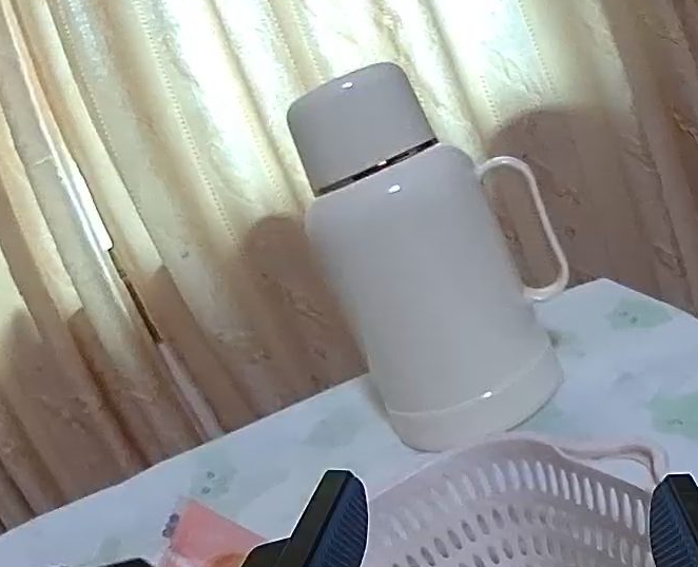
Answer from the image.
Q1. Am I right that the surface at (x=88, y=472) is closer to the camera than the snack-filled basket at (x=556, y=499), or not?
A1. no

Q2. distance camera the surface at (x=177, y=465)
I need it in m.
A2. ~0.555 meters

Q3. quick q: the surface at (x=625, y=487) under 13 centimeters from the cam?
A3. no

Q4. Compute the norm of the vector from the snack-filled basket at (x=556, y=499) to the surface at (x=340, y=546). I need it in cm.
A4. ~15.7 centimeters

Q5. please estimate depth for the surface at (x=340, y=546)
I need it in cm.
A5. ~10.2 centimeters

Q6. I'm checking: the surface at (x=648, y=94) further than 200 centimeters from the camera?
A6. no

